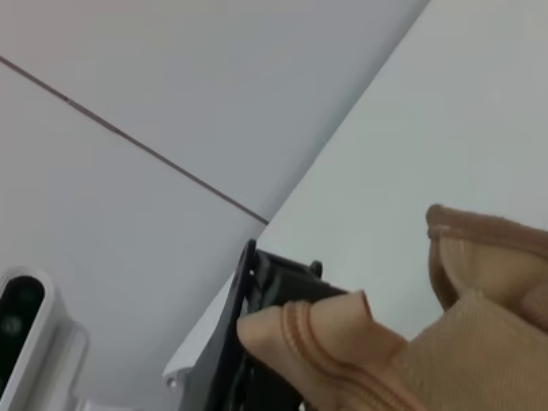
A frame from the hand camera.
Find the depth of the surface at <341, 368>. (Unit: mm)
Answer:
190 mm
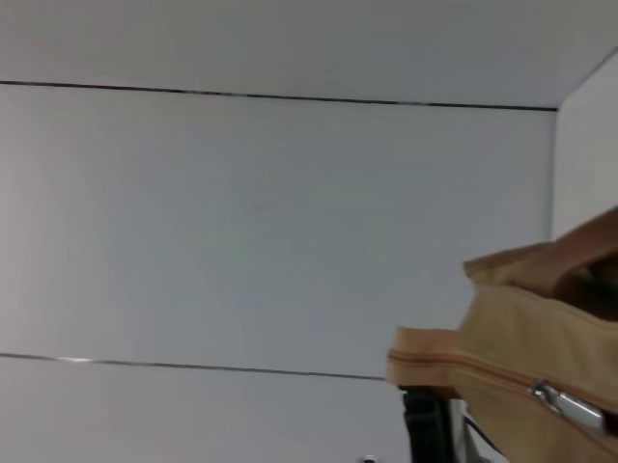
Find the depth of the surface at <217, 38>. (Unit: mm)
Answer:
705 mm
